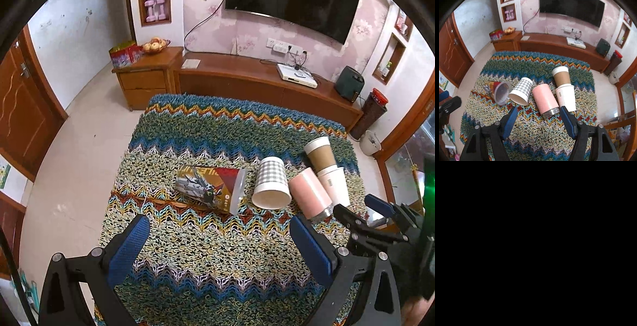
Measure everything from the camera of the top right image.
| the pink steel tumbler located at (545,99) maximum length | 10 centimetres. |
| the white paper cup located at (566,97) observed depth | 23 centimetres. |
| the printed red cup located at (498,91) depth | 23 centimetres. |
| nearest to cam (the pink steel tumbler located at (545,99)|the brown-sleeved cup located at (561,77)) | The pink steel tumbler. |
